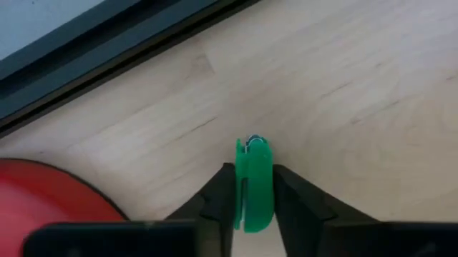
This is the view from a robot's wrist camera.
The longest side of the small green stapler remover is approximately 3.7 cm.
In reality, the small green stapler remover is 1.3 cm wide.
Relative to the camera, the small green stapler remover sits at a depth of 8.3 cm.
